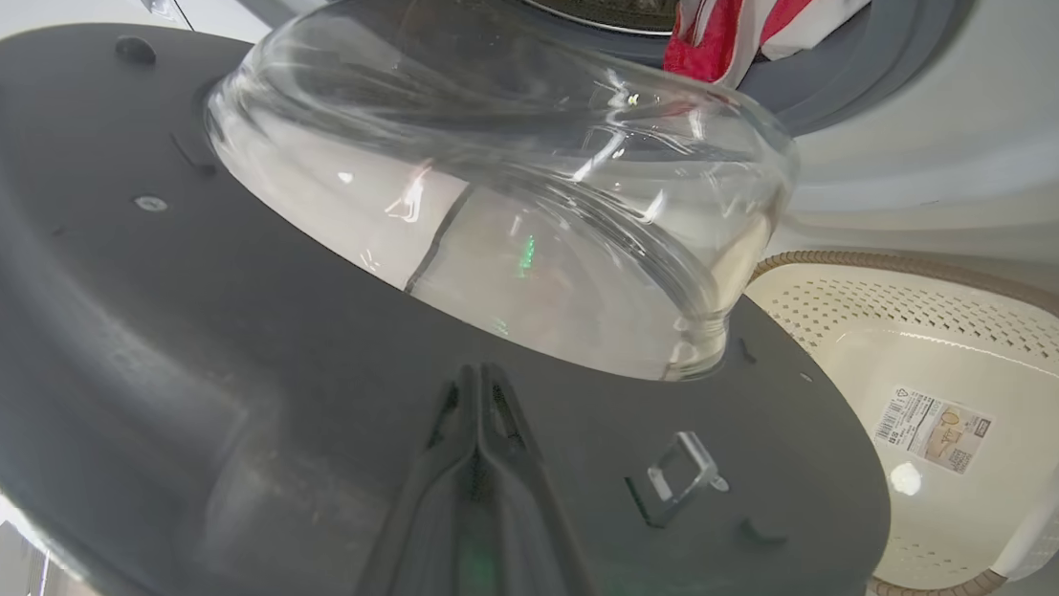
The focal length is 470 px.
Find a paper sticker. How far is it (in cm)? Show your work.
Location: (932, 427)
Endpoints: (921, 456), (944, 400)
Apparent size = √((944 - 921)² + (456 - 400)²) = 61 px
True size ≈ 5.2 cm
Distance = focal length · true size / apparent size = 470 · 5.2 / 61 = 40.1 cm
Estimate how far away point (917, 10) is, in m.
0.142
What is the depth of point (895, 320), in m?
0.433
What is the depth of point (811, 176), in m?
0.312
